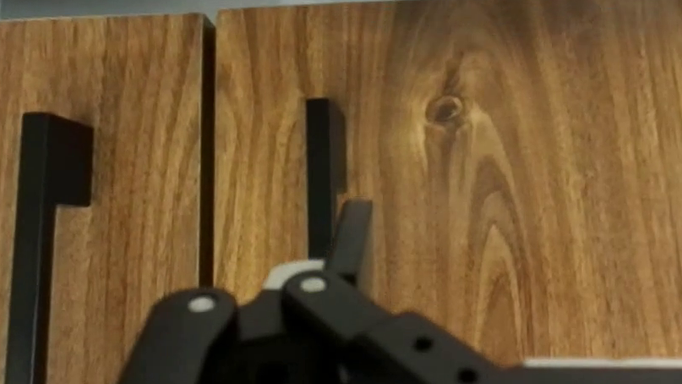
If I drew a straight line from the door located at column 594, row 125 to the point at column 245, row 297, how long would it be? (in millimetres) Approx. 168 millimeters.
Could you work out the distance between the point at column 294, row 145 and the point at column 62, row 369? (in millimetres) Approx. 130 millimeters.
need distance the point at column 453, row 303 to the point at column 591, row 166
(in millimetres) Approx. 85 millimeters.
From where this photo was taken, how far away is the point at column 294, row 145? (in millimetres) Approx. 278 millimeters.
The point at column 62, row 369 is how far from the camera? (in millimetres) Approx. 276 millimeters.
